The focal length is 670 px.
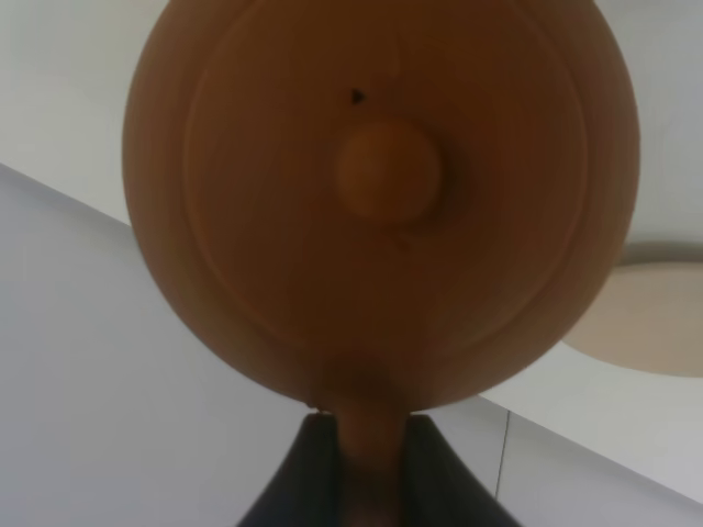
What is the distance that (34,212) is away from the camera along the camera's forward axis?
1.052 ft

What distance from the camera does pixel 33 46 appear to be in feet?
0.753

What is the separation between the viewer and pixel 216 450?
0.395m

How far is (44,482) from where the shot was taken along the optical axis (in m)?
0.363

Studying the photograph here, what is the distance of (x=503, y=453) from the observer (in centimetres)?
45.2

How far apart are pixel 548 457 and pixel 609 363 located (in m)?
0.134

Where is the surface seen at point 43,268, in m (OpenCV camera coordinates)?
(-0.152, 0.003, 0.333)

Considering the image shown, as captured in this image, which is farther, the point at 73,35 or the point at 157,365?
the point at 157,365

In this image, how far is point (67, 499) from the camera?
0.369 m

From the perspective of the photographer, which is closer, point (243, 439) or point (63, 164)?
point (63, 164)

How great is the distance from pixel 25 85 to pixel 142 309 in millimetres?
138

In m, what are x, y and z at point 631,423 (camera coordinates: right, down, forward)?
(0.169, 0.098, 0.407)

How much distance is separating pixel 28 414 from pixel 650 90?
0.327 m

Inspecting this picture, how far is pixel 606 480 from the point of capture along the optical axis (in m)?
0.475

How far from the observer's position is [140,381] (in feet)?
1.206

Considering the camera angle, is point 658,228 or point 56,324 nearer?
point 658,228

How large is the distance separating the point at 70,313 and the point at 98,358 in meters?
0.029
